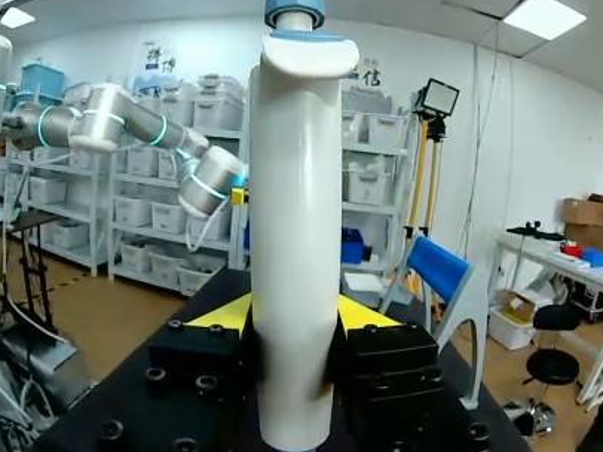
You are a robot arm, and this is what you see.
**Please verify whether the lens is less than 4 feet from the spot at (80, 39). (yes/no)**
No

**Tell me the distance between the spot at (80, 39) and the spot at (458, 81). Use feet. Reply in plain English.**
Taking depth into account, the spot at (80, 39) and the spot at (458, 81) are 14.1 feet apart.

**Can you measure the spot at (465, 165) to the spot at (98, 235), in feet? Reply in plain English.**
Taking depth into account, the spot at (465, 165) and the spot at (98, 235) are 11.6 feet apart.

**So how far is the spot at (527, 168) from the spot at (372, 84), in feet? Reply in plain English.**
As the crow flies, the spot at (527, 168) to the spot at (372, 84) is 6.1 feet.

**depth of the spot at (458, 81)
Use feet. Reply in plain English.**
The distance from the camera to the spot at (458, 81) is 8.2 feet.

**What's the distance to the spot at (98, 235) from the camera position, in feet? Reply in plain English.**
Along the camera's viewing axis, the spot at (98, 235) is 8.4 feet out.

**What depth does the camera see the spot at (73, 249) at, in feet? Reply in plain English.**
The camera depth at the spot at (73, 249) is 8.4 feet.

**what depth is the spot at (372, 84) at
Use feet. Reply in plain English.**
The distance from the camera to the spot at (372, 84) comes out to 8.3 feet.

